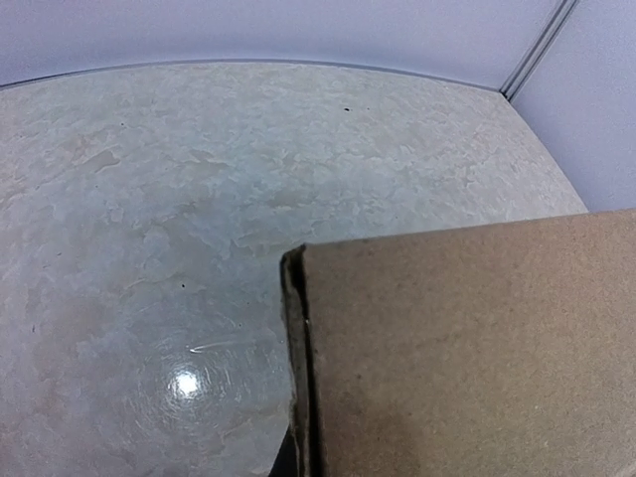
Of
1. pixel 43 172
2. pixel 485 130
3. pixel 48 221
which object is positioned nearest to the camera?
pixel 48 221

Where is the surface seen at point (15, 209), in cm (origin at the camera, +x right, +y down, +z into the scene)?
(-31.0, -3.1, 26.4)

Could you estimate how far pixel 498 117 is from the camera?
0.611 meters

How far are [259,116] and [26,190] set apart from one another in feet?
0.956

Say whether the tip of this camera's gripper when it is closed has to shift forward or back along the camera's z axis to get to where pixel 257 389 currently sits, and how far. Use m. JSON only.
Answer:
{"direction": "forward", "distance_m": 0.156}

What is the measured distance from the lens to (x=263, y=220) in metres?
0.335

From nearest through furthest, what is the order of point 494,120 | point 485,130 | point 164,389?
point 164,389 → point 485,130 → point 494,120

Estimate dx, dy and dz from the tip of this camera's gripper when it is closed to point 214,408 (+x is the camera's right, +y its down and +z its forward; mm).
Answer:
(-80, 76, 139)

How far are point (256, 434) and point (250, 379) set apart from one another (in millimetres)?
44

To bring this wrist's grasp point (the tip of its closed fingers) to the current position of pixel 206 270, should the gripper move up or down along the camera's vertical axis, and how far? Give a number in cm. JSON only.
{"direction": "up", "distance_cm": 2.3}

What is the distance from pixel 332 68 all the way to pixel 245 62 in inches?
5.54

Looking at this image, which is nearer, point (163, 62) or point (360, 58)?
point (163, 62)

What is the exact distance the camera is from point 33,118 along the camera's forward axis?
0.327 m

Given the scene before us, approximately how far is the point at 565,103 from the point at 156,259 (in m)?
0.826

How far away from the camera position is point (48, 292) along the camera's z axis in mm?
237

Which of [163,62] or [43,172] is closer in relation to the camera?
[43,172]

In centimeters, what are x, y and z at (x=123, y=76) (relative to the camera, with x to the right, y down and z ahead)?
(-27.5, -22.9, 40.4)

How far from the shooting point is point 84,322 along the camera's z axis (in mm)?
236

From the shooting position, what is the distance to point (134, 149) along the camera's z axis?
13.42 inches

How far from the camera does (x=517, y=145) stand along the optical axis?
571mm

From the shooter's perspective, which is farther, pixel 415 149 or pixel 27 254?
pixel 415 149

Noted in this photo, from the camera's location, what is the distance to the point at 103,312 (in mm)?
246

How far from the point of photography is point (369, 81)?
1.754 ft

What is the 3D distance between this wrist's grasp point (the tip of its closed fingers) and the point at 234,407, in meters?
0.174

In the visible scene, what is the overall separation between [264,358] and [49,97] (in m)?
0.441

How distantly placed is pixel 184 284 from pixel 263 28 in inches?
16.36

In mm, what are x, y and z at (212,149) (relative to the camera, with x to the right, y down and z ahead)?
(-118, -99, 368)
